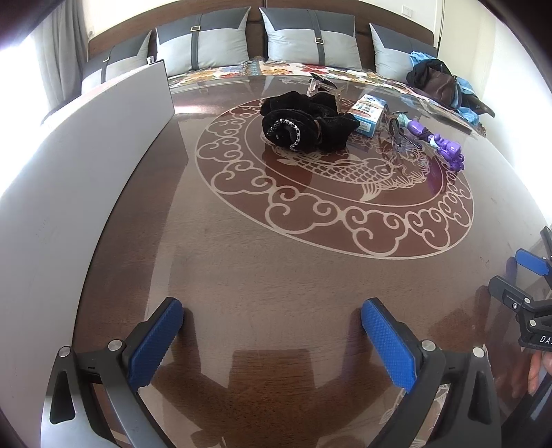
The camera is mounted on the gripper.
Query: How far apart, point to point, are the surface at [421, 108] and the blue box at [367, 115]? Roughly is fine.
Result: Around 35 cm
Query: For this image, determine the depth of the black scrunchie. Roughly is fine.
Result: Around 15 cm
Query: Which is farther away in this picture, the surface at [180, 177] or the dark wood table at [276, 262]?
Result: The surface at [180, 177]
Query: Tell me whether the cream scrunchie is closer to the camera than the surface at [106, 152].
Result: I don't see a cream scrunchie.
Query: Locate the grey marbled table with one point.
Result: I can't spot any grey marbled table.
